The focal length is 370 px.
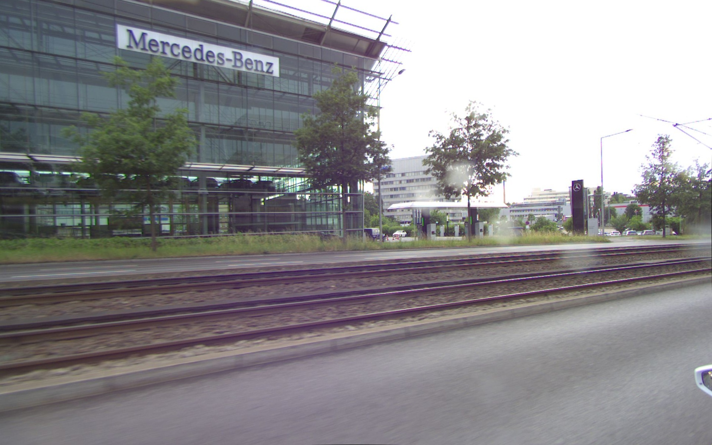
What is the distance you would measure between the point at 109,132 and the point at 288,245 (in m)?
10.7

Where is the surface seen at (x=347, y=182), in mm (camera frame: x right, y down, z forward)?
(-806, -2867, 25616)

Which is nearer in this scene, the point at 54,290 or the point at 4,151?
the point at 54,290

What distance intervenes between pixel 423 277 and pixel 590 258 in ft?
28.8

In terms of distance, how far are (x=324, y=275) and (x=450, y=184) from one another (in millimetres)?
23955

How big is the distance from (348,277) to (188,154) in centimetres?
1486

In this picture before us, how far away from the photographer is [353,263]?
11636 millimetres

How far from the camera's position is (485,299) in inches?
290

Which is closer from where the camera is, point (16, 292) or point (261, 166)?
point (16, 292)

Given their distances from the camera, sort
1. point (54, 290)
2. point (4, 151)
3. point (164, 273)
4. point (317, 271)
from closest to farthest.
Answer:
point (54, 290)
point (164, 273)
point (317, 271)
point (4, 151)

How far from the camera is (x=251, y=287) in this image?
307 inches

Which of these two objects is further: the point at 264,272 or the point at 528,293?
the point at 264,272

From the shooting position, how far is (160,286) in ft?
24.6

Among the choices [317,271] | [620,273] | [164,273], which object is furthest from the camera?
[620,273]

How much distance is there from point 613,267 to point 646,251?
22.6ft

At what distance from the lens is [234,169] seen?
33.8m

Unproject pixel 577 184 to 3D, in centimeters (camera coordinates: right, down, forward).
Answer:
(3231, -581, 5385)

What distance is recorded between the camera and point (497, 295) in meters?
7.57

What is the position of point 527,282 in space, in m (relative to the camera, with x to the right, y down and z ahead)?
(4.62, 1.50, 10.00)

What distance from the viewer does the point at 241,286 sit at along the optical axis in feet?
25.9

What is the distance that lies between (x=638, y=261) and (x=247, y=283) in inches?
624

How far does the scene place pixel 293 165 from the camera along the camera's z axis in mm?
33794

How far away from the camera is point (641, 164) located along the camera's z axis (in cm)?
4949
